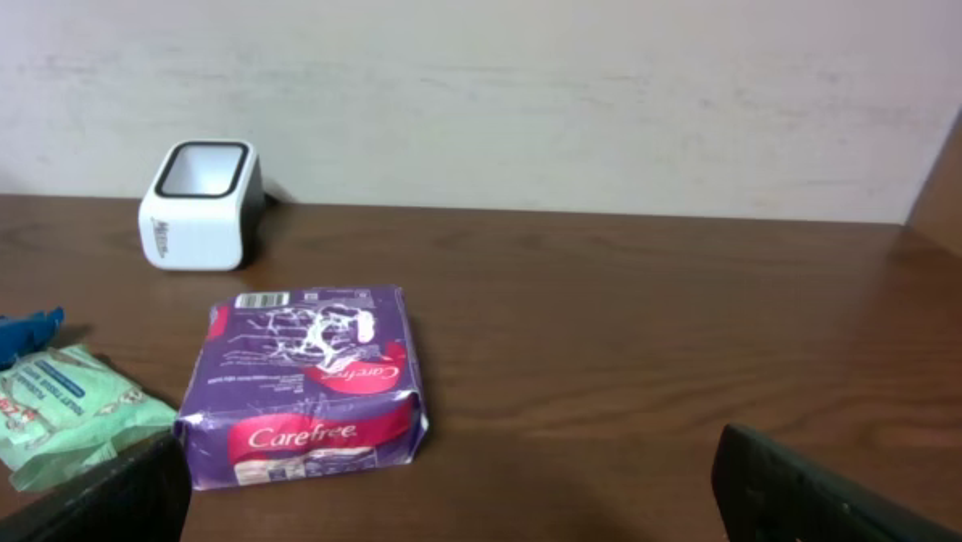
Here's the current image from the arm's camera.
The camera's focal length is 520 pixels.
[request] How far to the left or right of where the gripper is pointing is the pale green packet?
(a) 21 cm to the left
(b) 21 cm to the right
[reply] a
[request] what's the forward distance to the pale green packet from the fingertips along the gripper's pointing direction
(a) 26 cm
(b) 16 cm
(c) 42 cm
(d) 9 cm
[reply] b
